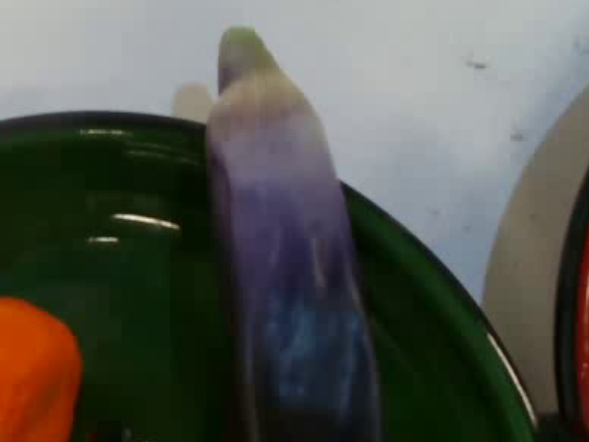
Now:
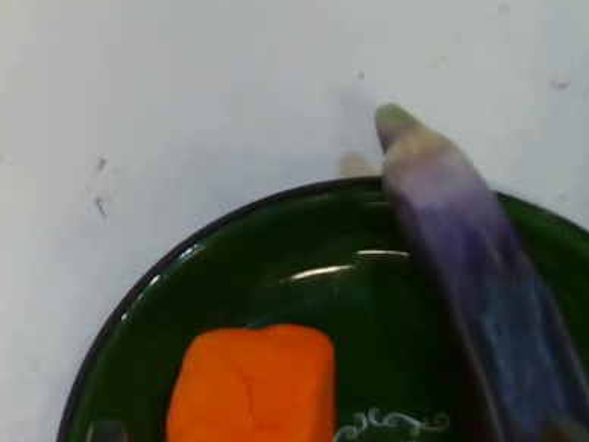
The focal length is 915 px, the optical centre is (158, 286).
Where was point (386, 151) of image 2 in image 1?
[222, 91]
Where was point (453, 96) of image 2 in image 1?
[343, 43]
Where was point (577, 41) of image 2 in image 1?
[514, 15]
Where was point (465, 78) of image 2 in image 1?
[364, 24]
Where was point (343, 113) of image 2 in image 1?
[201, 27]
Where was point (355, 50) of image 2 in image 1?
out of view
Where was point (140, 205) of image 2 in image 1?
out of view
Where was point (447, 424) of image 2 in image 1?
out of view
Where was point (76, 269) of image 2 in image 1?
out of view
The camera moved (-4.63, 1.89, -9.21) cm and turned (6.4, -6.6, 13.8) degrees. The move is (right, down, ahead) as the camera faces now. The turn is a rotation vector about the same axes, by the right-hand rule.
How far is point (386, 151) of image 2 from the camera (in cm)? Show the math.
In image 1: (222, 91)
Lens distortion: small
With the camera's turn undone = (222, 91) rotated by (-6.4, 6.6, -13.8) degrees = (290, 171)
Disparity in x = 290 - 386 = -96 px
Pixels from centre = 290 - 158 = 132 px
Depth = (focal length * move right - pixels from centre * move ahead) / disparity = (915 * (-4.63) - 132 * (-9.21)) / (-96) = (-4236.45 - (-1215.72)) / (-96) = -3020.73 / (-96) = 31.5 cm
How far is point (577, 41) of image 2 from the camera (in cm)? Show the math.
In image 1: (514, 15)
Lens distortion: small
With the camera's turn undone = (514, 15) rotated by (-6.4, 6.6, -13.8) degrees = (561, 22)
Disparity in y = 22 - 41 = -19 px
Pixels from centre = 22 - 286 = -264 px
Depth = (focal length * move down - pixels from centre * move ahead) / disparity = (915 * 1.89 - (-264) * (-9.21)) / (-19) = (1729.35 - 2431.44) / (-19) = -702.09 / (-19) = 37.0 cm
